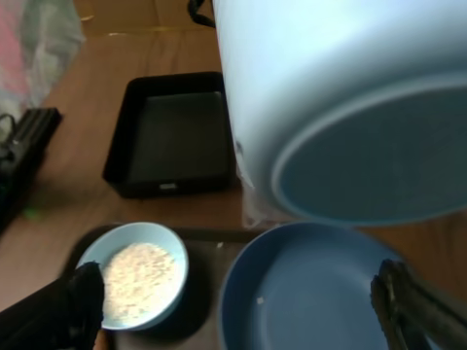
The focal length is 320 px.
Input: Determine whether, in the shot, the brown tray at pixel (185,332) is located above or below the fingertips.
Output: below
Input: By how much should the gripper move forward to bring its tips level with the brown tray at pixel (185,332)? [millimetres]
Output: 166 millimetres
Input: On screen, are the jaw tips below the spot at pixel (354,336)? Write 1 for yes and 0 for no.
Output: 0
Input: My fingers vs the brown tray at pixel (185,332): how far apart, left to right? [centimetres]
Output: 5.3 centimetres to the left
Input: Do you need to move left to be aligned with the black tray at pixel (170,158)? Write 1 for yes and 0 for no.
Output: 1
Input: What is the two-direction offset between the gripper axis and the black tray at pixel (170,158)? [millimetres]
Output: 106 millimetres to the left, then 122 millimetres down
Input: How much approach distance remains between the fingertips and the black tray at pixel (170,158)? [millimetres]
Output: 410 millimetres
